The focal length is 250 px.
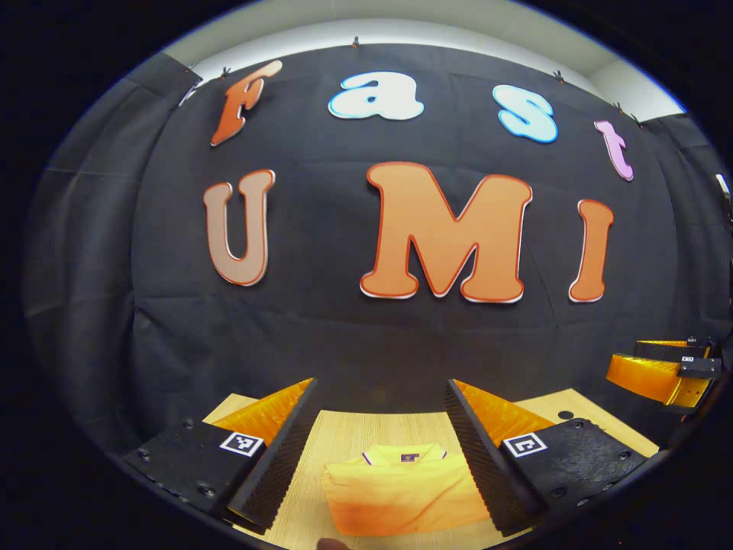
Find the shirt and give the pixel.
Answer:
[403,496]

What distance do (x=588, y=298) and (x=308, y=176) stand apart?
32.99 inches

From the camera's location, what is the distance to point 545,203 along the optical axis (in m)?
0.47

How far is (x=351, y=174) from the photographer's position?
0.50 metres

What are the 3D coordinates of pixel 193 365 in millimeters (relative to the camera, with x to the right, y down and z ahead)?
(-577, 329, 603)

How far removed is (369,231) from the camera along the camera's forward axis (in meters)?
0.51

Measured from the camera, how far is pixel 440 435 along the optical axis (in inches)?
18.21

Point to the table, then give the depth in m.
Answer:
(346,427), 0.524 m

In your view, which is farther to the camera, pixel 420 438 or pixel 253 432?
pixel 420 438

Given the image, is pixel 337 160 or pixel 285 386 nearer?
pixel 337 160

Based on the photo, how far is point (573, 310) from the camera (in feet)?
1.61

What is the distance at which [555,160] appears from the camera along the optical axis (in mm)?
447

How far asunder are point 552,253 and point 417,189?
38.2 centimetres

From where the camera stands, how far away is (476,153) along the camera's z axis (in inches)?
18.69

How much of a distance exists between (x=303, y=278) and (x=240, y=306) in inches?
8.79

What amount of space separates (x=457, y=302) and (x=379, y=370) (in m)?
0.26

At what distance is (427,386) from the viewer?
21.36 inches

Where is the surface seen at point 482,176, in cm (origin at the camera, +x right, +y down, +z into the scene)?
(26.2, -26.0, 47.7)

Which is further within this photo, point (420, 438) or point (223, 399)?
point (223, 399)
